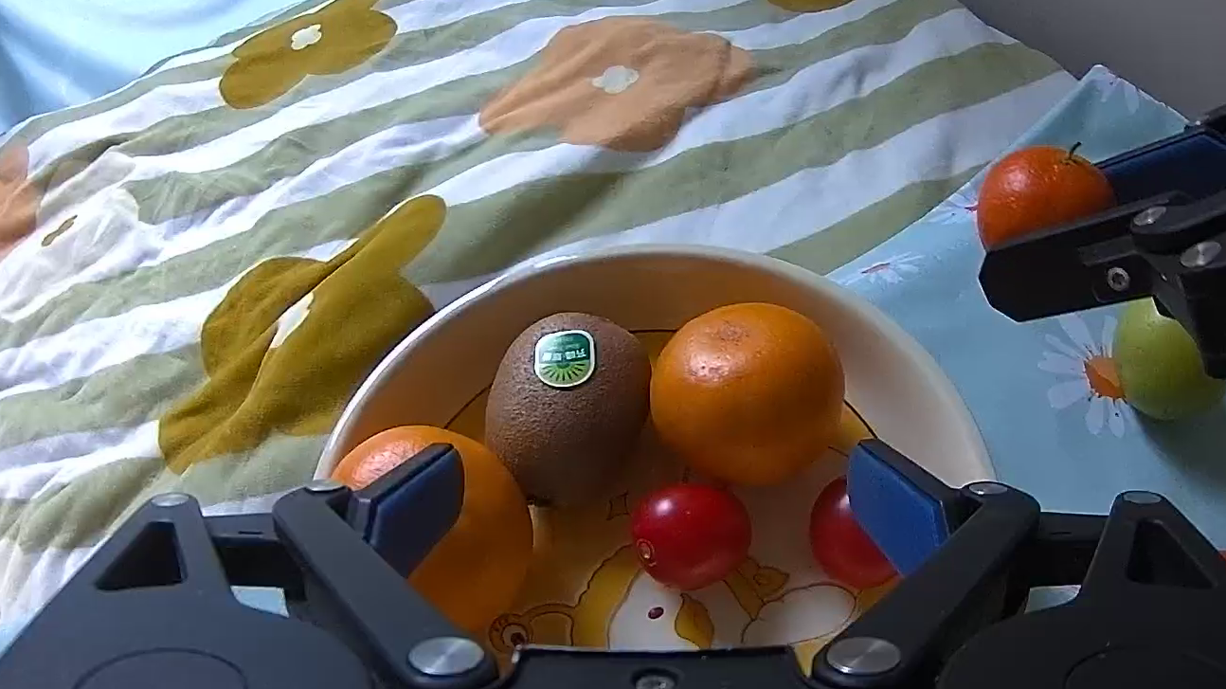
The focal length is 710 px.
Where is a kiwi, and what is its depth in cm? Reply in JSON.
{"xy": [572, 405], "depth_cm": 20.1}
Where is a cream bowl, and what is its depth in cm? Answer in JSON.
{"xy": [904, 338], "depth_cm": 21.6}
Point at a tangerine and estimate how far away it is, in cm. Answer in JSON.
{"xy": [1041, 191], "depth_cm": 13.8}
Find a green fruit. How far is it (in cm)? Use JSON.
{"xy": [1164, 371], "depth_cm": 20.1}
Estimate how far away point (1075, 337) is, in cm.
25.3
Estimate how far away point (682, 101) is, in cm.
68.3
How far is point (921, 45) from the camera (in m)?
0.697
